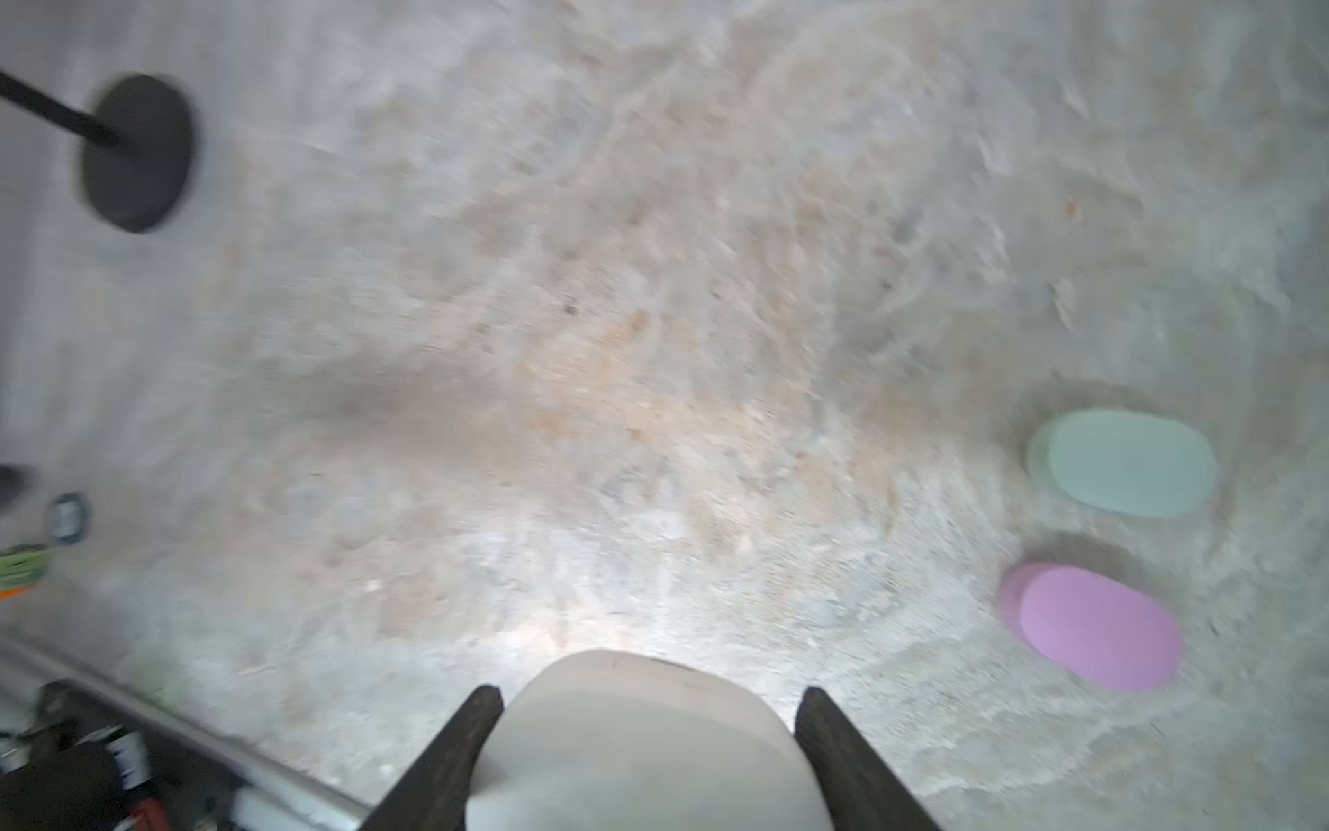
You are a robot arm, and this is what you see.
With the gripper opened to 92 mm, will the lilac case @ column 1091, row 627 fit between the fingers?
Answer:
yes
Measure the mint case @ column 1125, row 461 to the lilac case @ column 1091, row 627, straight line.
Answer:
roughly 68 mm
